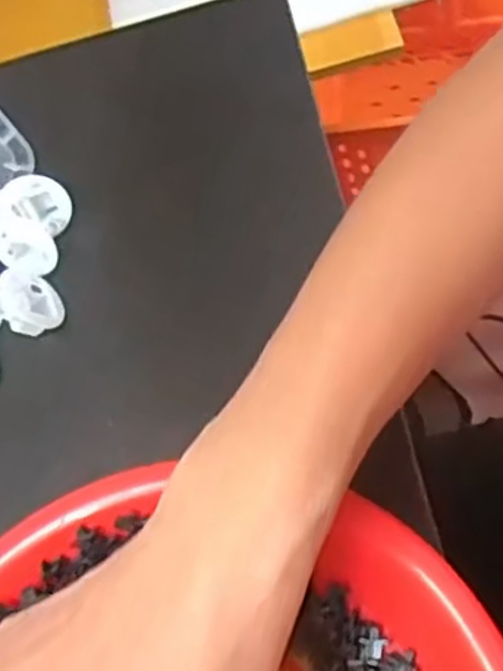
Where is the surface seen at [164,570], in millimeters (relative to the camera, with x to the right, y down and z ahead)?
(-21, 60, 230)

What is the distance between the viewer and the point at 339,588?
30.6 centimetres

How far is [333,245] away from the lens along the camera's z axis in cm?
26.3

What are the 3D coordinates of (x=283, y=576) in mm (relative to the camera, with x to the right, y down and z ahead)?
(9, 62, 229)

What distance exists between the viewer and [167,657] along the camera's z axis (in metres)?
0.22

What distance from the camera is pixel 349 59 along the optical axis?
2.528ft

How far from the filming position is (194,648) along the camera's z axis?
222mm

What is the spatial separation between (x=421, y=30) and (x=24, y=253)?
112.3 centimetres

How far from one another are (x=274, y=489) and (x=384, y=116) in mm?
1210

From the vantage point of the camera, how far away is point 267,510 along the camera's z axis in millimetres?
234

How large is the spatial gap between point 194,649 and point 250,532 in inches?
1.20

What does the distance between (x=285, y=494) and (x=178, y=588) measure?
0.04 metres

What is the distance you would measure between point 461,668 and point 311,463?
98mm

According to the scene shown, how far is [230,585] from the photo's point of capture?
227 mm

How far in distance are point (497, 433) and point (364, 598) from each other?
0.26 m

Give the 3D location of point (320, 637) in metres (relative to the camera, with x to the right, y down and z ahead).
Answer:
(0.025, 0.102, 0.301)

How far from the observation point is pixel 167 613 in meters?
0.22

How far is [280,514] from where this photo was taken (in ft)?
0.77
